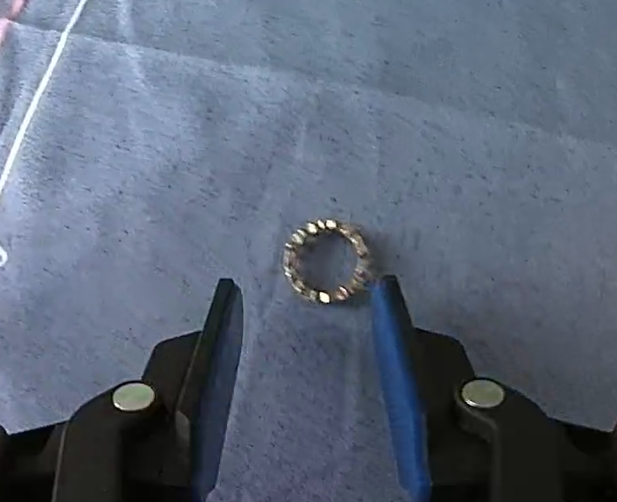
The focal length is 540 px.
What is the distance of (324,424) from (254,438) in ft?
0.060

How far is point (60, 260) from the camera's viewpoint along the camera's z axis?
0.148 m

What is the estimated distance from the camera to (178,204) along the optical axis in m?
0.150

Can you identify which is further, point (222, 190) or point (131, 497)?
point (222, 190)

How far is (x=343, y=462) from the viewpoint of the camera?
0.430ft

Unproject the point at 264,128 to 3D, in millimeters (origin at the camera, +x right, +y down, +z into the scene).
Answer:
(-13, -35, 153)

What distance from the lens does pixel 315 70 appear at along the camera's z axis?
0.156 meters

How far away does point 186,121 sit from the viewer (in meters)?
0.155

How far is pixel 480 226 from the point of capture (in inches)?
5.58

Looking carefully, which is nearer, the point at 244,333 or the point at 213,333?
the point at 213,333

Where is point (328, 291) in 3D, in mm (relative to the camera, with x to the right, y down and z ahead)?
(5, 11, 139)

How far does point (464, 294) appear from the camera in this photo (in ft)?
0.454

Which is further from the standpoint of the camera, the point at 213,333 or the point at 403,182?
the point at 403,182

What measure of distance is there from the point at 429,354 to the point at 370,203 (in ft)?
0.197

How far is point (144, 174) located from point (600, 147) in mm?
137

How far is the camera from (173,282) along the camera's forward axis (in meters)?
0.145

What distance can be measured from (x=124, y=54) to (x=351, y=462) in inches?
5.60

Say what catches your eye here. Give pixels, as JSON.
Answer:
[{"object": "beaded ring", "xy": [325, 263]}]
